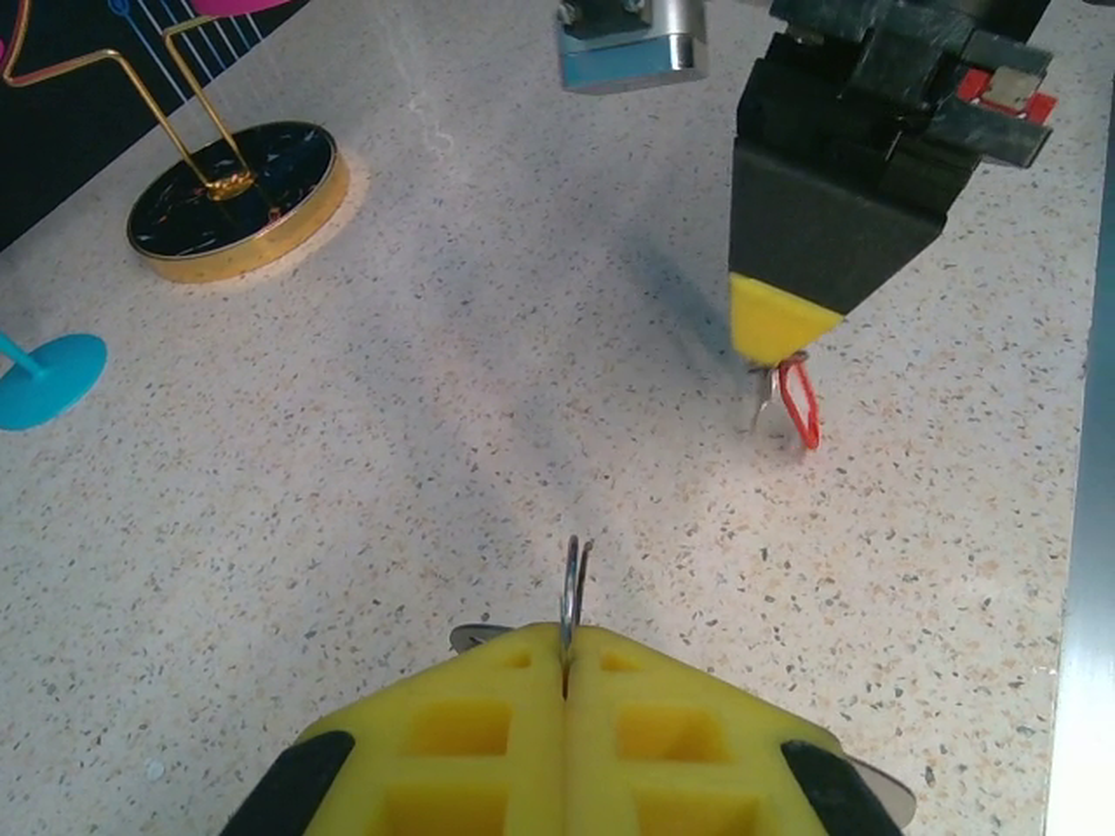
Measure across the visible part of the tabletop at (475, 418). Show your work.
Physical size ≈ 50.9 cm
Edge pixels: (60, 418), (1081, 418)
Size in the image = 1081 - 60 = 1021 px
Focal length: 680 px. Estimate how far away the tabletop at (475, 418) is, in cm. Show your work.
Depth = focal length × physical size / size in the image = 680 × 50.9 / 1021 = 33.9 cm
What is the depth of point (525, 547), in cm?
28.0
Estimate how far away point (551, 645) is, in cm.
8.4
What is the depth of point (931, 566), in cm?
24.1
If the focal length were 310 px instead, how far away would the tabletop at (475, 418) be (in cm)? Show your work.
Depth = focal length × physical size / size in the image = 310 × 50.9 / 1021 = 15.5 cm
